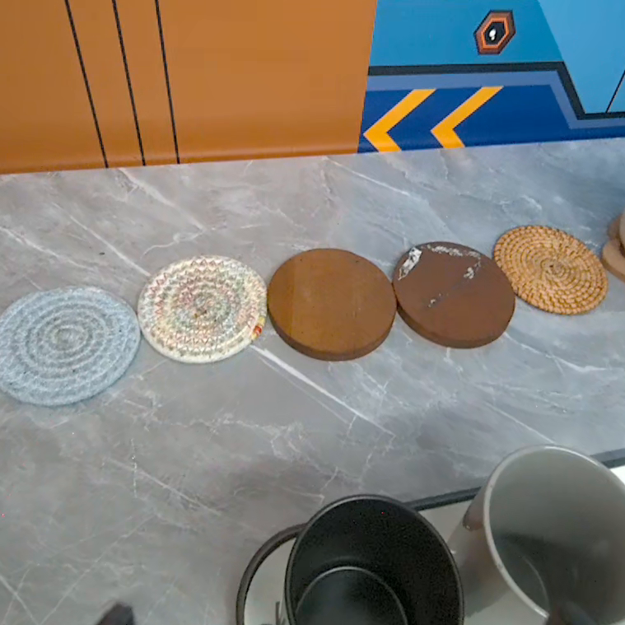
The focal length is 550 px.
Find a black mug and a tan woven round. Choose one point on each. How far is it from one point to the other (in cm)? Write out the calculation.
Black mug: at (370, 569), depth ≈ 33.1 cm
Tan woven round: at (546, 260), depth ≈ 53.2 cm
Difference across the image ≈ 26.3 cm
Depth difference = 53.2 − 33.1 = 20.1 cm
Distance = √(difference across the image² + depth difference²) = √(26.3² + 20.1²) = 33.1 cm
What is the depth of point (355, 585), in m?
0.330
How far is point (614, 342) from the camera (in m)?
0.484
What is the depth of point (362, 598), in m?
0.327
